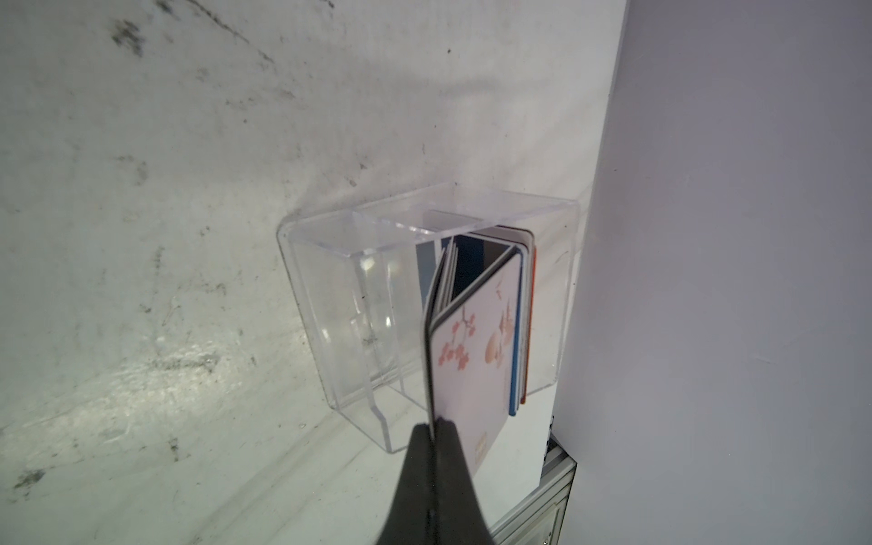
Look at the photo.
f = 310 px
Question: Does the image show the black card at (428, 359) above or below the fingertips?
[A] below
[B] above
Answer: [B] above

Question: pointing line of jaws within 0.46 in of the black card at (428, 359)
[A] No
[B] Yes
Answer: [A] No

